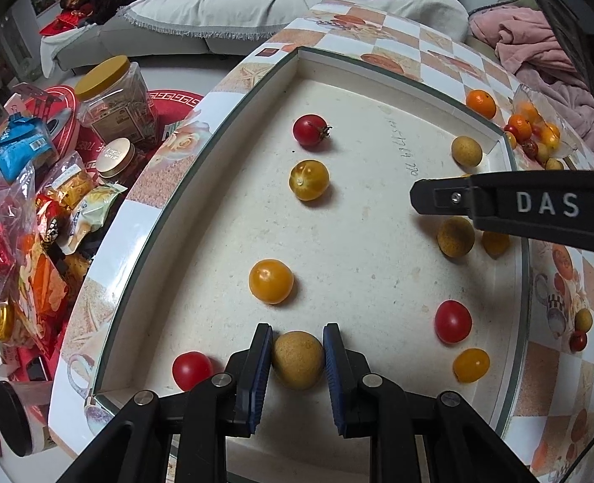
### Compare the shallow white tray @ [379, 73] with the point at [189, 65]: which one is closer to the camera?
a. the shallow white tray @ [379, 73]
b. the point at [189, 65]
a. the shallow white tray @ [379, 73]

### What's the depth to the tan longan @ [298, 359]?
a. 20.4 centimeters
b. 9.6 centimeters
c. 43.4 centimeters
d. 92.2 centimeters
b. 9.6 centimeters

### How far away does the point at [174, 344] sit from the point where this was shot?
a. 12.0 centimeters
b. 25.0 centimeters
a. 12.0 centimeters

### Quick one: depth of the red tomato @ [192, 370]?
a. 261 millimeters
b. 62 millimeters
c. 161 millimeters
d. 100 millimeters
d. 100 millimeters

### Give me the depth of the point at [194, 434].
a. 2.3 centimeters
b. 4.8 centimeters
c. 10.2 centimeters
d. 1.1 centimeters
b. 4.8 centimeters

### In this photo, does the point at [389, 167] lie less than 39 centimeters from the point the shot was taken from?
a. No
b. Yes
b. Yes

